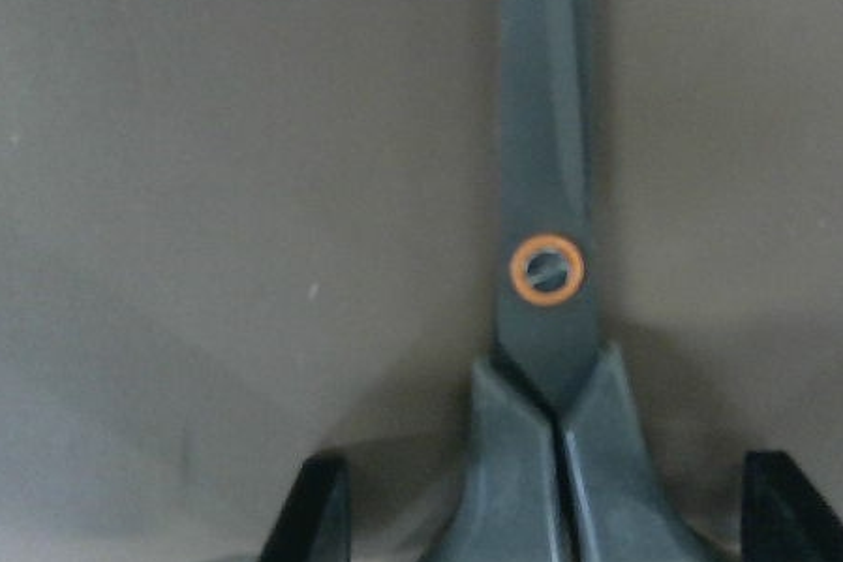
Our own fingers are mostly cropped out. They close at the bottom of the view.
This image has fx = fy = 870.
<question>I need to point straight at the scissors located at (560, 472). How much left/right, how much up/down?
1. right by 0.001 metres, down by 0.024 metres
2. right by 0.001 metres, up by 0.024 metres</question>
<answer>2.</answer>
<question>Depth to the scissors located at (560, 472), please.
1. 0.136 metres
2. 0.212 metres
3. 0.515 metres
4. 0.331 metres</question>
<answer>1.</answer>
